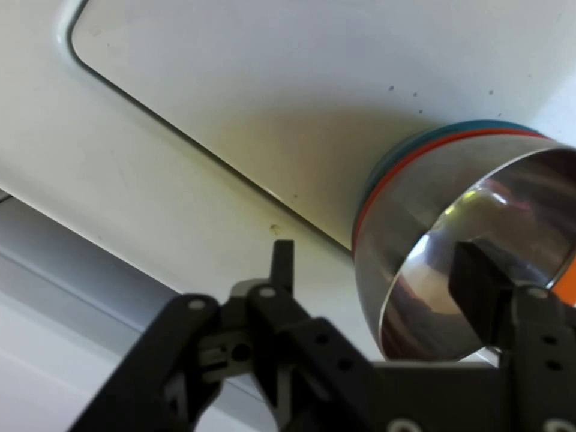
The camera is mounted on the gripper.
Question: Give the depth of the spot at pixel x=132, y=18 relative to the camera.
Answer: Approx. 9.1 in.

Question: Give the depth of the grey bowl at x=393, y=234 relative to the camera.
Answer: Approx. 7.0 in.

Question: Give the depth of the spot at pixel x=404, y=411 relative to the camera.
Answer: Approx. 2.9 in.

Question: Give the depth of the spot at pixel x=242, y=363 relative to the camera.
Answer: Approx. 4.6 in.

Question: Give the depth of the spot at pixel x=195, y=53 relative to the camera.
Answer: Approx. 9.3 in.

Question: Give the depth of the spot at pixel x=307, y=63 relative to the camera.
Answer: Approx. 9.4 in.

